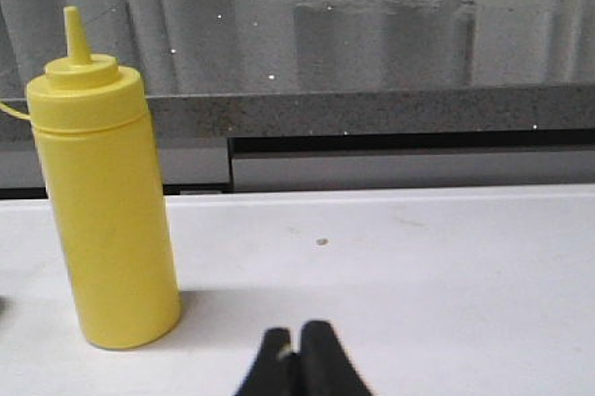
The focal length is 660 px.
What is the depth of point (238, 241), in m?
0.528
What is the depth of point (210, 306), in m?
0.448
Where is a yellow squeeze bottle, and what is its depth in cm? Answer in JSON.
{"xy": [90, 117], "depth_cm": 33.6}
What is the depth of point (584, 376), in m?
0.373
